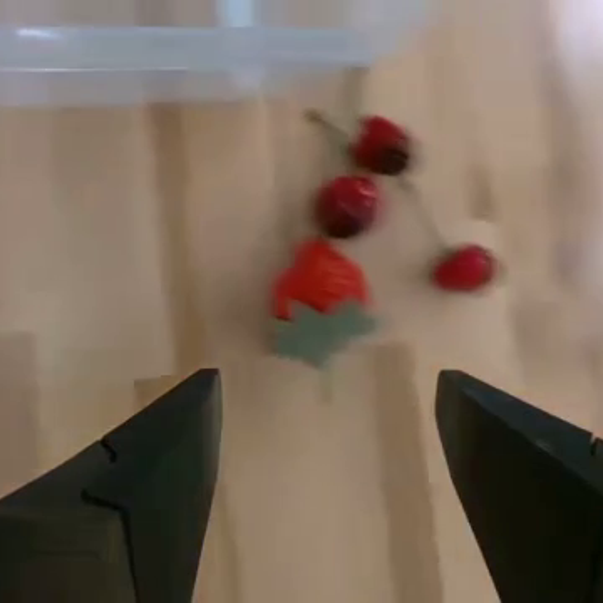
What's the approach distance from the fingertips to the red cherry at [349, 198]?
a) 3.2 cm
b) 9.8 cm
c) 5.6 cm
b
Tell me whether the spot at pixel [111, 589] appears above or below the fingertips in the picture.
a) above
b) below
b
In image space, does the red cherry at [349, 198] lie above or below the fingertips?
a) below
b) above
b
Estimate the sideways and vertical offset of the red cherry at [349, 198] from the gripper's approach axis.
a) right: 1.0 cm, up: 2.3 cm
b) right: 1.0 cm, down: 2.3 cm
a
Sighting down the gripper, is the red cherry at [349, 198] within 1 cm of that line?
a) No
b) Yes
a
